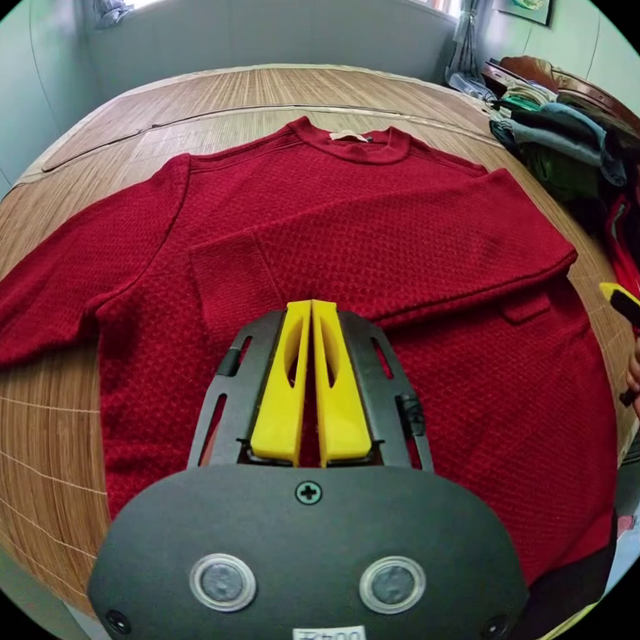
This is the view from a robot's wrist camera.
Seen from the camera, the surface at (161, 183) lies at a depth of 22.3 centimetres.
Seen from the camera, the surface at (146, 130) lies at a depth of 32.3 centimetres.
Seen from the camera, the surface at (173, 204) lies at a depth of 20.6 centimetres.
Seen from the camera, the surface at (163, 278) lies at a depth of 17.4 centimetres.
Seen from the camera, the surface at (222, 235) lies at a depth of 19.9 centimetres.
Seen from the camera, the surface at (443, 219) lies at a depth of 23.8 centimetres.
